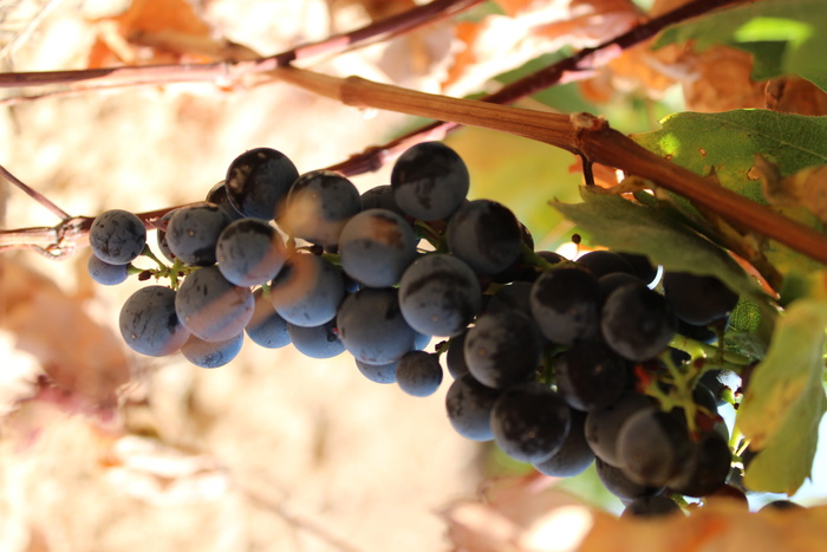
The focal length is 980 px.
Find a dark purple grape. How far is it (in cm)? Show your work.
Pixel: (531, 422)
Edge pixels: (528, 382), (532, 461)
Size in the image = √((532 - 528)² + (461 - 382)²) = 79 px
Physical size ≈ 1.4 cm
Depth = focal length × physical size / size in the image = 980 × 1.4 / 79 = 17.4 cm
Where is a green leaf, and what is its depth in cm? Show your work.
Pixel: (653, 238)
Edge pixels: (552, 202), (762, 294)
Size in the image = √((762 - 552)² + (294 - 202)²) = 229 px
Physical size ≈ 4.1 cm
Depth = focal length × physical size / size in the image = 980 × 4.1 / 229 = 17.5 cm
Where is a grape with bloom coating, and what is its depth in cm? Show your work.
Pixel: (117, 236)
Edge pixels: (89, 234), (145, 239)
Size in the image = √((145 - 89)² + (239 - 234)²) = 56 px
Physical size ≈ 1.2 cm
Depth = focal length × physical size / size in the image = 980 × 1.2 / 56 = 21.0 cm
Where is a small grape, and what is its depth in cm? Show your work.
Pixel: (440, 294)
Edge pixels: (410, 265), (467, 325)
Size in the image = √((467 - 410)² + (325 - 265)²) = 83 px
Physical size ≈ 1.5 cm
Depth = focal length × physical size / size in the image = 980 × 1.5 / 83 = 17.7 cm
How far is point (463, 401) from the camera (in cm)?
18.6
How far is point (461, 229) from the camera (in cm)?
18.3
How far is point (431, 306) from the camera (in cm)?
17.5
